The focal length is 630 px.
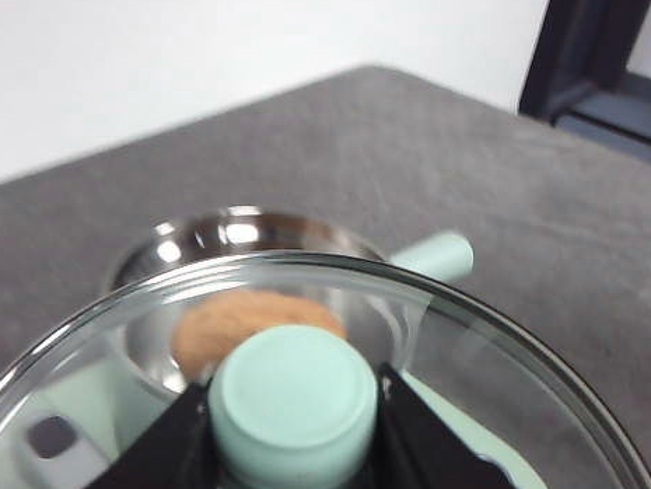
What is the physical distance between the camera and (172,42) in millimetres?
715

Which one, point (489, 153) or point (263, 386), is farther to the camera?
point (489, 153)

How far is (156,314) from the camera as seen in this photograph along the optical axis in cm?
18.0

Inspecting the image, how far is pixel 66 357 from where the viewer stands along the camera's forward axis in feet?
0.540

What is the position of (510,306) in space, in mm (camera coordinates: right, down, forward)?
(159, 53, 560)

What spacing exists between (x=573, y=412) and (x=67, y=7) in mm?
603

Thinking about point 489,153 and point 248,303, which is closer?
point 248,303

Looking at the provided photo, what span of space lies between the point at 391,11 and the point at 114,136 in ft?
1.673

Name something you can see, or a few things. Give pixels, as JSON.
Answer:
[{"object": "clear glass lid", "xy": [494, 377]}]

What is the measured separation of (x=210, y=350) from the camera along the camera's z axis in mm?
184

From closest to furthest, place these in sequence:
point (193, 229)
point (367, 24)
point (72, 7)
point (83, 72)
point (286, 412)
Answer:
point (286, 412) < point (193, 229) < point (72, 7) < point (83, 72) < point (367, 24)

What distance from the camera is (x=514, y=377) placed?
177 mm

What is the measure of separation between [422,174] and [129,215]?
1.081ft

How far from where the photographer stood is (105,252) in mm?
553

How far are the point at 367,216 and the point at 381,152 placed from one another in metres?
0.147

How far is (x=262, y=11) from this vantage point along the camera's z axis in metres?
0.798

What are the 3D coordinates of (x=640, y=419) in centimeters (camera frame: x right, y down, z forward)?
(22.6, 12.6, 47.4)

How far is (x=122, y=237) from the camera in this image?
0.573 meters
